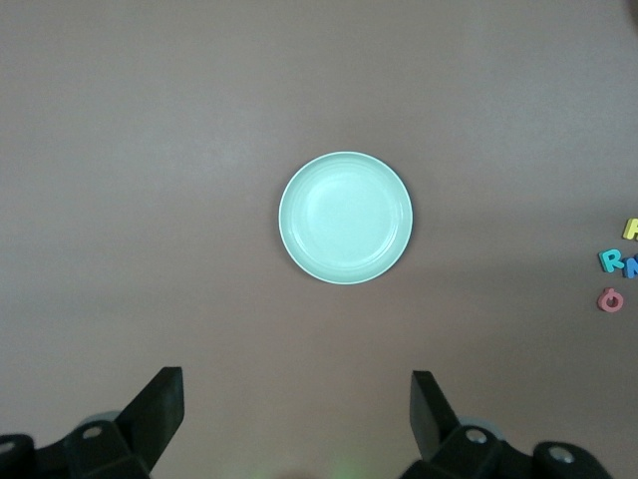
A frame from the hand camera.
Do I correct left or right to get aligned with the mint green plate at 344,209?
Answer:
Right
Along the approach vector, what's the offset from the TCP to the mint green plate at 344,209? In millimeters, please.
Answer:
441 mm
